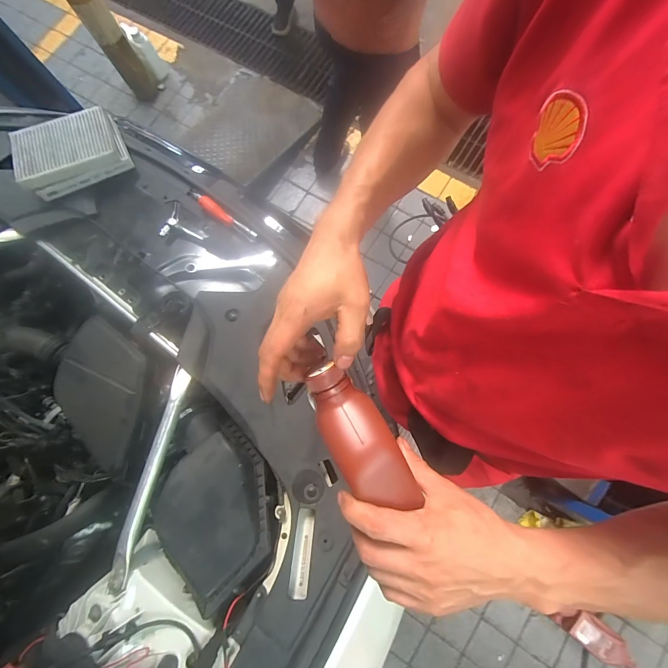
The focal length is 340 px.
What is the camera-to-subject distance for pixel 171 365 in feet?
2.54

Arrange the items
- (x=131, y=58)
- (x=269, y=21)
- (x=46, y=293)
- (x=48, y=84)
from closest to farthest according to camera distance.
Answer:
(x=46, y=293)
(x=48, y=84)
(x=131, y=58)
(x=269, y=21)

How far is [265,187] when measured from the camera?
1780 millimetres

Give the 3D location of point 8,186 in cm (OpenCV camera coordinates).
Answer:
(-84.6, -38.3, 87.8)

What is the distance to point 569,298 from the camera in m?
0.19

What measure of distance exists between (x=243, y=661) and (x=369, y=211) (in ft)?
2.31

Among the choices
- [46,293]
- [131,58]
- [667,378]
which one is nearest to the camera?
[667,378]

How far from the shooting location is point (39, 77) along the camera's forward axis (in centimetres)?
145.4

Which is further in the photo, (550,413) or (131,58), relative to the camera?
(131,58)

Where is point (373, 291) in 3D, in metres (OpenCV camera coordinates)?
(0.193, -0.207, 1.644)

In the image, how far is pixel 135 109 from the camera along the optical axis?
2.03 meters

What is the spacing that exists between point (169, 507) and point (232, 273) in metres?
0.49

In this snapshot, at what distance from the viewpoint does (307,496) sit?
2.138 feet

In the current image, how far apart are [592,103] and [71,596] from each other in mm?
1223

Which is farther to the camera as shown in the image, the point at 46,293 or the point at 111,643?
the point at 46,293

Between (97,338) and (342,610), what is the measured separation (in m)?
0.72

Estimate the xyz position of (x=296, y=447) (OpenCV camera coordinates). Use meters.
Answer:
(-0.075, 0.225, 0.671)

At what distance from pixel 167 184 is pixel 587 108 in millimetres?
922

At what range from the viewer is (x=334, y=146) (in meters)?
1.73

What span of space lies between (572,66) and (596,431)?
21.8cm

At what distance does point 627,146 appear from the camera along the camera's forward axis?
0.507 ft

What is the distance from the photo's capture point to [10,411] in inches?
27.89
